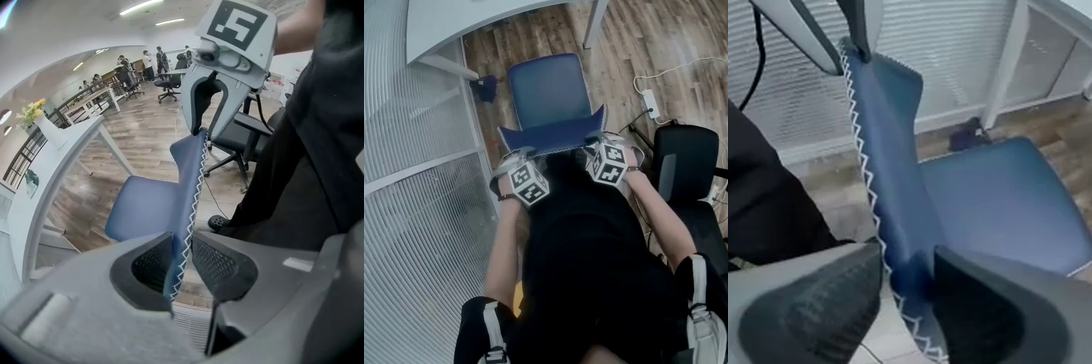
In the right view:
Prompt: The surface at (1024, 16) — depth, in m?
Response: 0.656

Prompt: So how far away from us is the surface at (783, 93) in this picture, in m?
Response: 0.776

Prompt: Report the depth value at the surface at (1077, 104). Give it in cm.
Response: 137.0

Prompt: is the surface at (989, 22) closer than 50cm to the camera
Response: No

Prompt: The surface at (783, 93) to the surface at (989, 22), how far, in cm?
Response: 85.1

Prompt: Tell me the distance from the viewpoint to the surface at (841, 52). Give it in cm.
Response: 17.2

